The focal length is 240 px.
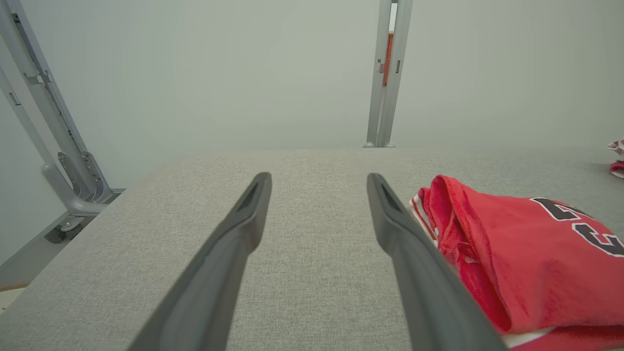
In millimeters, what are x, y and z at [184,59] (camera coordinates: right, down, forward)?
(-366, -310, 675)

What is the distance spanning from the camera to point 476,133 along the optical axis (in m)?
0.779

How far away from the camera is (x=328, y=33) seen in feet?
2.116

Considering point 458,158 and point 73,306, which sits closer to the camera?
point 73,306

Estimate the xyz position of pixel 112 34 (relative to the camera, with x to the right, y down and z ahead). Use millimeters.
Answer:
(-557, -371, 638)

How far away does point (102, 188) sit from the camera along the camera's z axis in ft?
2.853

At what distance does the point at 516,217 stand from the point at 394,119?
1.837 ft

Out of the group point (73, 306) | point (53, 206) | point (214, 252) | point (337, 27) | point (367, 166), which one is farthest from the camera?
point (53, 206)

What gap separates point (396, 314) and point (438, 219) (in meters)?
0.108

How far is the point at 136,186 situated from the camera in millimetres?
411

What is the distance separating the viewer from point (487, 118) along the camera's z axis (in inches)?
29.62

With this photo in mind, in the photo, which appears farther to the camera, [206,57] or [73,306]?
[206,57]

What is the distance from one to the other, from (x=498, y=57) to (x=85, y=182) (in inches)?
56.37

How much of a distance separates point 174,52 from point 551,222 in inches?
34.07

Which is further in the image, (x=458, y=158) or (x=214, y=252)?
(x=458, y=158)

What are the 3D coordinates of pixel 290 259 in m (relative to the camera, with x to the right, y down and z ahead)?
(-0.022, 0.099, 0.253)

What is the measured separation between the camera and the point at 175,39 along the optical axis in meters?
0.649

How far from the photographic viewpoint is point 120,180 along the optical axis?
88.6cm

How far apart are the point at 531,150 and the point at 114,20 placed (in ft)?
3.514

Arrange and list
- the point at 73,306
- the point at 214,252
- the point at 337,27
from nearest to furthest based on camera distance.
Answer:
the point at 214,252
the point at 73,306
the point at 337,27

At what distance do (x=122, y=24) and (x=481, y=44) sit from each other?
99.5 centimetres

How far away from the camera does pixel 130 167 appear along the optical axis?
0.857m

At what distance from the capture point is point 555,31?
0.619 m
